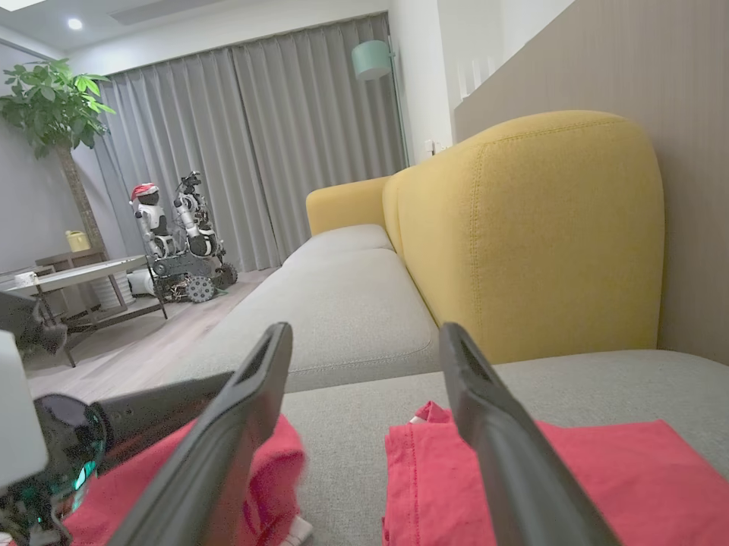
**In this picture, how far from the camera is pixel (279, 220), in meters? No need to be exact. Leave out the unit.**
3.7

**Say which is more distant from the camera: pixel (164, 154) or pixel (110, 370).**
pixel (164, 154)

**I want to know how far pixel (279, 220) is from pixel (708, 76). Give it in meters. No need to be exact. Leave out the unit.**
3.5

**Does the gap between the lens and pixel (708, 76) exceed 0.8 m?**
nope

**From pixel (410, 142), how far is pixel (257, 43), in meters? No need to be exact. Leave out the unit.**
1.6

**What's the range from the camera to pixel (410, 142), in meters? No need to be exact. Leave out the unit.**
3.2

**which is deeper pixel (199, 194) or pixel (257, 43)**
pixel (257, 43)

